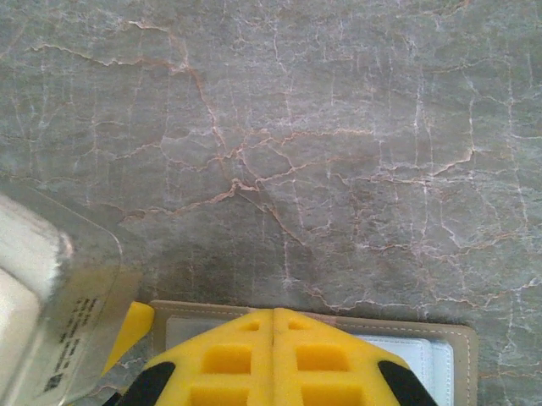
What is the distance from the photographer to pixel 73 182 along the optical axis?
7.40 inches

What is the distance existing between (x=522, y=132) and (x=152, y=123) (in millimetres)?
170

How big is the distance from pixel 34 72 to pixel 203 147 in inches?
4.59

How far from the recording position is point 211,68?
0.16 metres

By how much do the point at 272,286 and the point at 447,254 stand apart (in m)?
0.08

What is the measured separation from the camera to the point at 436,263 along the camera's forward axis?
0.14m

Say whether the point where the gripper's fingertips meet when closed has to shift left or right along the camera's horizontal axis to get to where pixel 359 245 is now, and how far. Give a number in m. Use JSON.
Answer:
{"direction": "right", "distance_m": 0.039}

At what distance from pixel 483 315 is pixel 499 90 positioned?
9.5cm

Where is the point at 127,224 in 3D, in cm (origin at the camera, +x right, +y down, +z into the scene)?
(-8.0, 1.3, 18.1)

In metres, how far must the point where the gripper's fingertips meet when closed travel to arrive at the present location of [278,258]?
0.07

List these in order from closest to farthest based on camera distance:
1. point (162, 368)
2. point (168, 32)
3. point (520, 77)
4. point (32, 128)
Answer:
point (162, 368) → point (520, 77) → point (168, 32) → point (32, 128)

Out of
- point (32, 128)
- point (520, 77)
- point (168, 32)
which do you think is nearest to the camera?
point (520, 77)

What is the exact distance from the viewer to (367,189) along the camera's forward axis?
149 mm

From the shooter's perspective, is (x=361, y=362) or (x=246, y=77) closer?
(x=361, y=362)

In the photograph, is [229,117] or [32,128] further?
[32,128]

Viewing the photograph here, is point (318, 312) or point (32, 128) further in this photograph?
point (32, 128)

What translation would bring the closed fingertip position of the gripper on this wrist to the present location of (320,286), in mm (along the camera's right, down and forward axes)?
(21, 6, 63)

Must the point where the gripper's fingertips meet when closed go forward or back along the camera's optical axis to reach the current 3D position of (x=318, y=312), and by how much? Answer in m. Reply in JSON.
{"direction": "forward", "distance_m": 0.064}

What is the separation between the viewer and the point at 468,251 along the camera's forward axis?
140 millimetres

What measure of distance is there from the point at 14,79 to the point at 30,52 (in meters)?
0.02

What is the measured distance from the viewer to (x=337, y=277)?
0.15 m

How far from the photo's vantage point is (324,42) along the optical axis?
150mm

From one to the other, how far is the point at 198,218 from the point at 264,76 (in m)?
0.08

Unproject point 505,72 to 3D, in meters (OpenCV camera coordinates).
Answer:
(0.094, -0.052, 0.134)

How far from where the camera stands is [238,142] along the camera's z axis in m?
0.16

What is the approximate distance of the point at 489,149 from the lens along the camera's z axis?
0.14 m

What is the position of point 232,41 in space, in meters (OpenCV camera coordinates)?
(-0.020, -0.077, 0.161)
